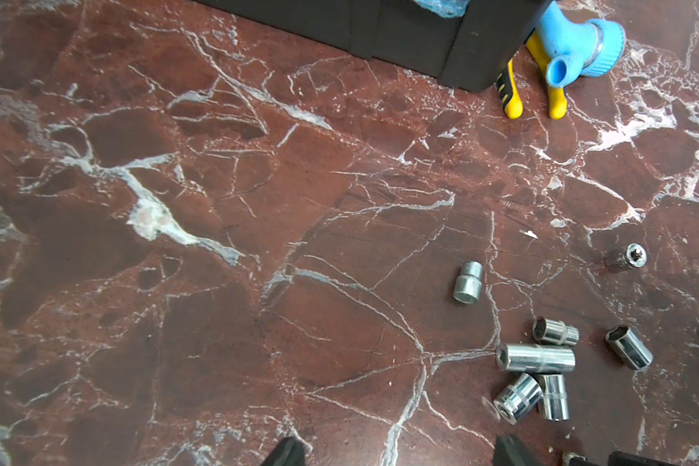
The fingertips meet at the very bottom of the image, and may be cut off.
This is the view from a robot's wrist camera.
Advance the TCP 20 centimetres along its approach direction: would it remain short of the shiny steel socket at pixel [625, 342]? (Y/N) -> N
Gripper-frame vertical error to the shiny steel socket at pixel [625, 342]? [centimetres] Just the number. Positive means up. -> -5.9
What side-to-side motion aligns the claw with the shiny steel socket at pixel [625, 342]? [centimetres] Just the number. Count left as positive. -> -15.7
